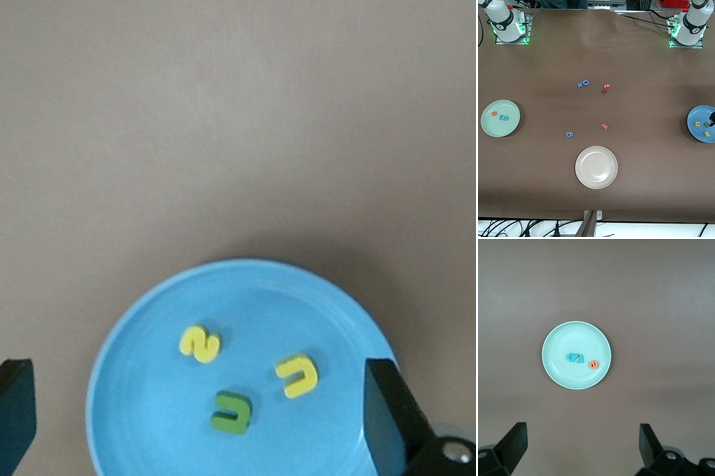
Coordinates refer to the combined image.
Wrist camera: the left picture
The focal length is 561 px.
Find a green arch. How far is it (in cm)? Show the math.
Pixel: (232, 411)
Edges: (228, 433), (235, 395)
Size in the image = √((235 − 228)² + (433 − 395)²) = 39 px
Real size ≈ 2.5 cm
Depth = focal length × real size ÷ size in the image = 561 × 2.5 ÷ 39 = 36.0 cm
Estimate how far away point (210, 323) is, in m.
0.361
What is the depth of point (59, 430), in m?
0.370
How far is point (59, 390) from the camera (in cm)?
36.9
